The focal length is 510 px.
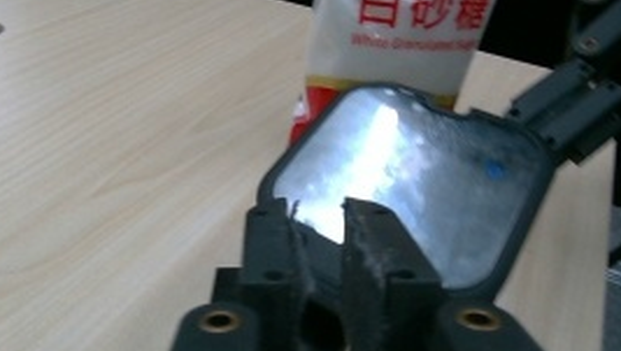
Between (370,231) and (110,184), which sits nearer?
(370,231)

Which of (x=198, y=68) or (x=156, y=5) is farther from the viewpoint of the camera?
(x=156, y=5)

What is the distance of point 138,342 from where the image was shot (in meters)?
0.205

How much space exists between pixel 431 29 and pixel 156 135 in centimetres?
18.1

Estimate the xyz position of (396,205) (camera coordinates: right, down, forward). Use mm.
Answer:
(22, 8, 135)

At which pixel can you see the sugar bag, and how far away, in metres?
(412, 5), 0.249 metres

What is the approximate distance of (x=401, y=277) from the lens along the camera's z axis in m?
0.078

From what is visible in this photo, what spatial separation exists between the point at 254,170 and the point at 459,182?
6.98 inches

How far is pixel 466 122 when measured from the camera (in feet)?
0.545

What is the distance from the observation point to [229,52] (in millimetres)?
448

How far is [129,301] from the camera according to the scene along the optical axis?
0.726 ft

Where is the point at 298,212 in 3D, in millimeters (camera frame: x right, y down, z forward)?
(-3, 10, 132)

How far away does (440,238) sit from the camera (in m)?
0.129

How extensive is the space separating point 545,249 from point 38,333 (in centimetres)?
25.8

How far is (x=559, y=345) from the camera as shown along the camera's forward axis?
233mm

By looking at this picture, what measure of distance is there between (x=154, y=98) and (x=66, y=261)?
166 millimetres

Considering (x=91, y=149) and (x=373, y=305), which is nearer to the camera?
(x=373, y=305)

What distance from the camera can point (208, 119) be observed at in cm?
35.3
